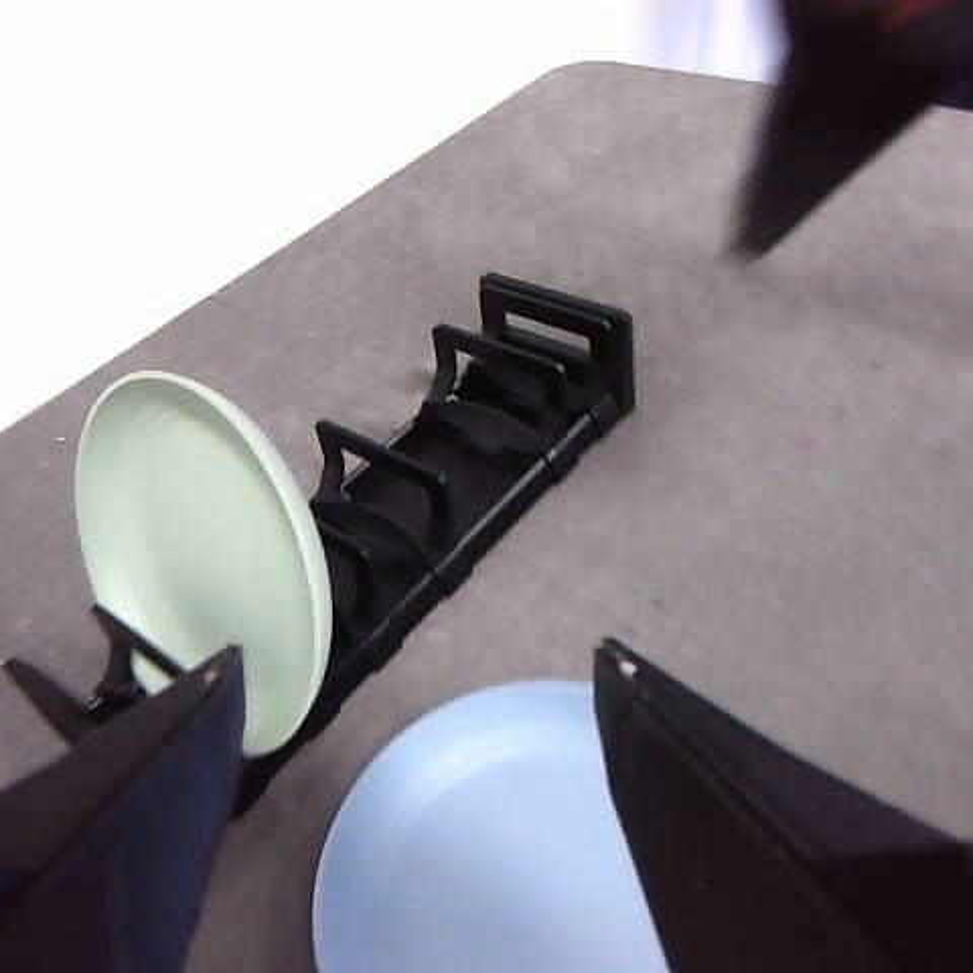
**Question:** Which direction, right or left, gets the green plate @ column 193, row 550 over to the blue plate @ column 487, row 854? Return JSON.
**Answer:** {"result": "right"}

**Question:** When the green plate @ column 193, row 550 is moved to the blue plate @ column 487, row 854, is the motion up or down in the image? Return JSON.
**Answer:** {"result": "down"}

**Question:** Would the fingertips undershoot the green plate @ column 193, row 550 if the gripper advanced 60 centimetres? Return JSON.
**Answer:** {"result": false}

